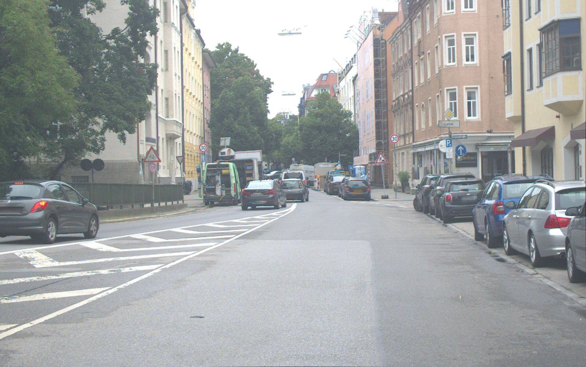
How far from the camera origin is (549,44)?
4540 centimetres

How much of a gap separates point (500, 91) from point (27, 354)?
59.9m

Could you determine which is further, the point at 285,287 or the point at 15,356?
the point at 285,287

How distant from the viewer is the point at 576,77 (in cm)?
3850

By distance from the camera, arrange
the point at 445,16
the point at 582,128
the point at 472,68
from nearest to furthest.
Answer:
the point at 582,128
the point at 472,68
the point at 445,16

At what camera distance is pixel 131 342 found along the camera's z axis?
9.60m

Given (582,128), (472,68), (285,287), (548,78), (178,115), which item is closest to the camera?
(285,287)

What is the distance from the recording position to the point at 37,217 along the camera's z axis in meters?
23.2

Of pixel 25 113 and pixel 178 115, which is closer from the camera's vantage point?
pixel 25 113

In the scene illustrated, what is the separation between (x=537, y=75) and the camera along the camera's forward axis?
47.7 metres

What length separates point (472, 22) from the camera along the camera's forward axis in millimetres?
65693

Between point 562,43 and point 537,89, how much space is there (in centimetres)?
813

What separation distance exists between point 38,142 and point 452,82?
32008mm

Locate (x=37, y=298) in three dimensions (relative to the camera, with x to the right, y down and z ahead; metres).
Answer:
(-3.16, 1.47, 13.02)

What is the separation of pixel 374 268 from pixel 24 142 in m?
27.5

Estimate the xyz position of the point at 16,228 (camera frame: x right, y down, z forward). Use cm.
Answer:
(-610, 108, 2321)

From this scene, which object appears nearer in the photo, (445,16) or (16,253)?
(16,253)

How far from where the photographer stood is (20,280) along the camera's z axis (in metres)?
15.3

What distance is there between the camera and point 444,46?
239ft

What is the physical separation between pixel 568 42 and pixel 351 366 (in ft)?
108

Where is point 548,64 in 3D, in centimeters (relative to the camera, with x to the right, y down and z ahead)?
(1121, -497, 4562)

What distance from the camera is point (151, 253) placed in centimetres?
2082

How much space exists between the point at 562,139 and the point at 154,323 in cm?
3480
